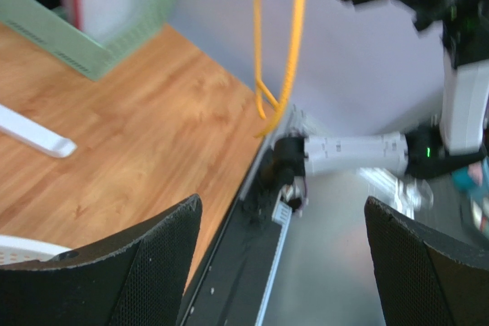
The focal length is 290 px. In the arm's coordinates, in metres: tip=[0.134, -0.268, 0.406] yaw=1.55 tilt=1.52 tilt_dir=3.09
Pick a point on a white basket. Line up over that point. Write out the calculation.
White basket: pixel (13, 249)
Spot straight below the gripper: (129, 316)
Gap right in the image ≈ -0.148 m
Gap up in the image ≈ 0.039 m
Image right, in the arm's axes = (cos(yaw), sin(yaw)) = (cos(1.55), sin(1.55)) = (0.021, 1.000)
Image up, in the arm's axes = (-sin(yaw), cos(yaw)) = (-1.000, 0.021)
Move = gap right · image right + gap up · image up = -0.148 · (0.021, 1.000) + 0.039 · (-1.000, 0.021) = (-0.042, -0.147) m
Goal = tip + move = (0.134, -0.268) + (-0.042, -0.147) = (0.092, -0.415) m
Length of the move = √((-0.042)² + (-0.147)²) = 0.153 m
Already lined up (within 0.02 m)? 0.153 ≥ 0.02, so no
